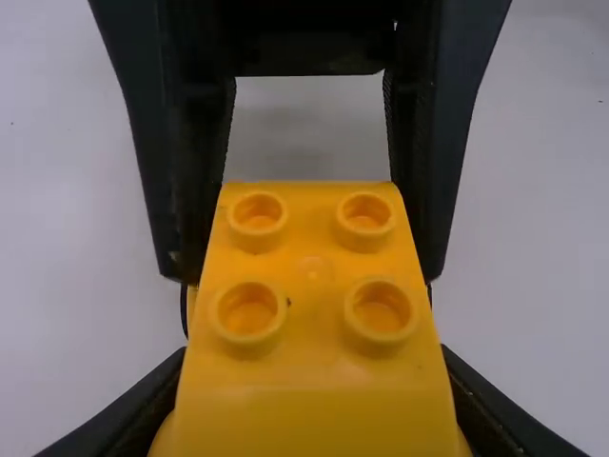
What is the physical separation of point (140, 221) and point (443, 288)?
10.6cm

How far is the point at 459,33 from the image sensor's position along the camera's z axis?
0.215ft

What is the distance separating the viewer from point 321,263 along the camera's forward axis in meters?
0.06

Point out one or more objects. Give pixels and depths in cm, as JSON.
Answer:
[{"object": "yellow blocks", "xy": [316, 409], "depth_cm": 4.4}]

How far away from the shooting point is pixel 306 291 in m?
0.06

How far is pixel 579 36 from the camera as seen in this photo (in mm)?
227

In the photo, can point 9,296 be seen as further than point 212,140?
Yes

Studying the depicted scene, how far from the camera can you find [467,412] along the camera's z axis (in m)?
0.06

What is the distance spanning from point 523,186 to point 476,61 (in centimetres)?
10.0

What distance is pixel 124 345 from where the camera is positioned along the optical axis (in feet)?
0.34

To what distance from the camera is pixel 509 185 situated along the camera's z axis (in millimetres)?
149

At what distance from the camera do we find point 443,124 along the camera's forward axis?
0.213 feet

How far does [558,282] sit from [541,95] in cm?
11.3

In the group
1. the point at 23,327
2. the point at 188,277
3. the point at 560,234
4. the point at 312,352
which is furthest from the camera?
the point at 560,234

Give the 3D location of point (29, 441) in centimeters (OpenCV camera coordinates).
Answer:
(-6.9, 5.1, 9.0)

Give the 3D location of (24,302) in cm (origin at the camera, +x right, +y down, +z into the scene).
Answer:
(-8.7, 2.1, 11.1)

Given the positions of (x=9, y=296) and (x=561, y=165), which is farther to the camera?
(x=561, y=165)

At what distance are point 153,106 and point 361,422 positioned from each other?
6.0 cm
